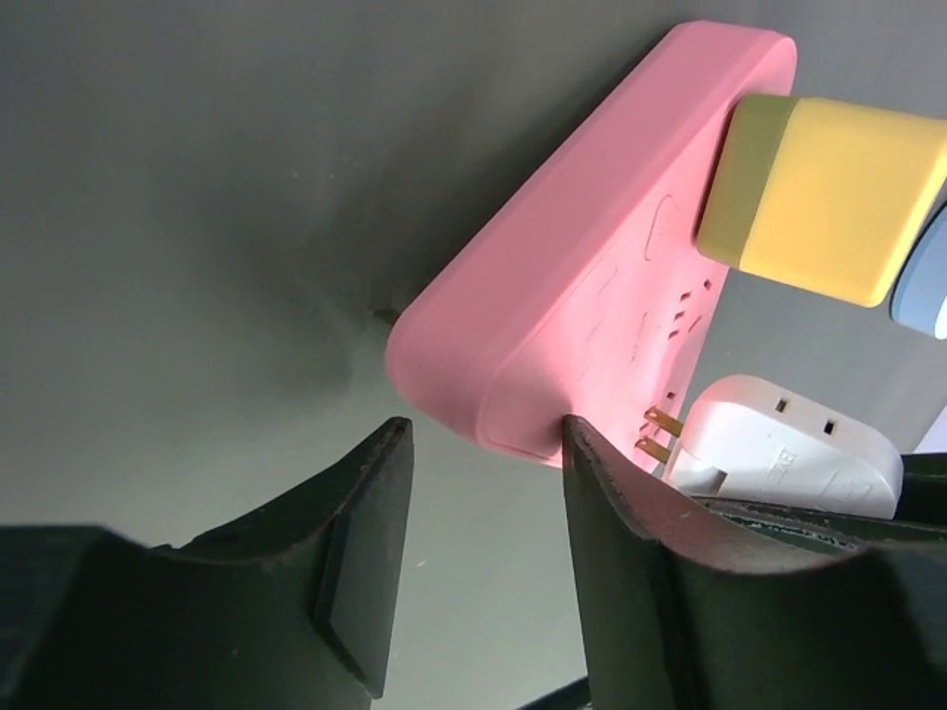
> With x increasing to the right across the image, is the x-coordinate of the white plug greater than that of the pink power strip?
yes
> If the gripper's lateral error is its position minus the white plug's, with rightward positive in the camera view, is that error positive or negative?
negative
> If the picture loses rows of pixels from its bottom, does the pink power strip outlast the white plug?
yes
